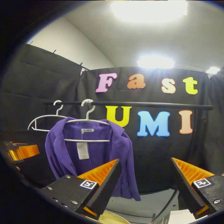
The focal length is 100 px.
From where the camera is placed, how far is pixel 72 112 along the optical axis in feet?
4.151

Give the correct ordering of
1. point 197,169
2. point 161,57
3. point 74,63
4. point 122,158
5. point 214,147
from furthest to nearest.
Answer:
1. point 161,57
2. point 74,63
3. point 214,147
4. point 122,158
5. point 197,169

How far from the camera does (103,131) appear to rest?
42.8cm

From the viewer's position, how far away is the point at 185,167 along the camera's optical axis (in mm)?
83

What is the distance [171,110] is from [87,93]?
106.6 cm

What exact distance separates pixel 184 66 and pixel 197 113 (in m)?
2.662

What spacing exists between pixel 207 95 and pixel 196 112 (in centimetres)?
30.0

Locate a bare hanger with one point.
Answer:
[45, 119]

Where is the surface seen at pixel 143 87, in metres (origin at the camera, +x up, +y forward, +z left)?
(0.328, 1.103, -0.356)

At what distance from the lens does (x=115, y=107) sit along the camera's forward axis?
3.857 feet

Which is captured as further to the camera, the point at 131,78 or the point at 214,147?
the point at 131,78

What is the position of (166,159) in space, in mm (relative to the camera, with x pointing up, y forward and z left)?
(-621, 872, -559)

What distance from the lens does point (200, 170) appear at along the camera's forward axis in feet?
0.198

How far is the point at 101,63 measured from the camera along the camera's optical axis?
8.623 feet

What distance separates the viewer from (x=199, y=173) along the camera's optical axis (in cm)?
5.7

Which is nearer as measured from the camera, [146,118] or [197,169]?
[197,169]

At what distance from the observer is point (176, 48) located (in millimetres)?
1670

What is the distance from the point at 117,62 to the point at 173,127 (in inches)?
121.45
